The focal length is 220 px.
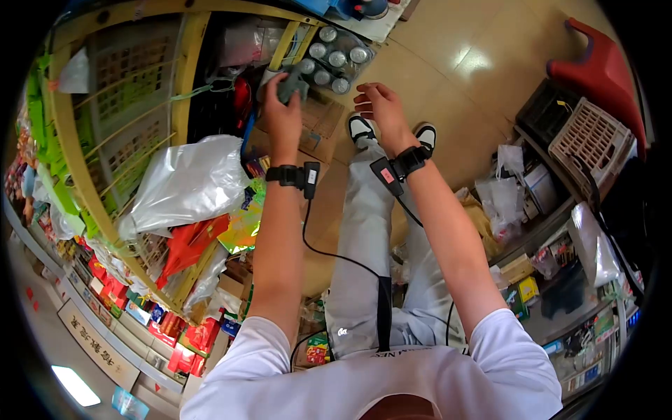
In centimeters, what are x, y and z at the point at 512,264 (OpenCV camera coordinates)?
(66.3, 24.7, 55.6)

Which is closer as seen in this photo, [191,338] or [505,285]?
[505,285]

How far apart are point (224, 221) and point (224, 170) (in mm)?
393

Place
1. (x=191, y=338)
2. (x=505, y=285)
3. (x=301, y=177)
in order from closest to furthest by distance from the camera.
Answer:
(x=301, y=177), (x=505, y=285), (x=191, y=338)

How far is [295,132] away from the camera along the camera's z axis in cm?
35.7

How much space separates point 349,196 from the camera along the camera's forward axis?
605 millimetres

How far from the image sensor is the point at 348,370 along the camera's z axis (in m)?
0.212

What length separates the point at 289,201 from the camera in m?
0.360

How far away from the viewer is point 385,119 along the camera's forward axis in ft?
1.079

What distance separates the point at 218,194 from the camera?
1.057 feet

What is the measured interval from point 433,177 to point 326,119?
1.467ft

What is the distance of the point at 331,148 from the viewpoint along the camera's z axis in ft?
1.889

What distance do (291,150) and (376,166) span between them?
0.146 metres

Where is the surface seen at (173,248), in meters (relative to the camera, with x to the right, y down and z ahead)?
(-0.358, 0.116, 0.377)

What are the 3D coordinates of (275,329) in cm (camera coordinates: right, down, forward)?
(-7.7, 18.1, 24.6)

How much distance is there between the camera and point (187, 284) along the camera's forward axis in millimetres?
613

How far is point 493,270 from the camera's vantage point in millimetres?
605

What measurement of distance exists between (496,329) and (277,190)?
38.8 cm

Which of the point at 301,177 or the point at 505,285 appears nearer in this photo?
the point at 301,177

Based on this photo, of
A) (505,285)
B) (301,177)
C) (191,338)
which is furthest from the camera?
(191,338)

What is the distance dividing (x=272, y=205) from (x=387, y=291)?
30.8 cm

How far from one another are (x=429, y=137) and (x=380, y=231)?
49.2 cm
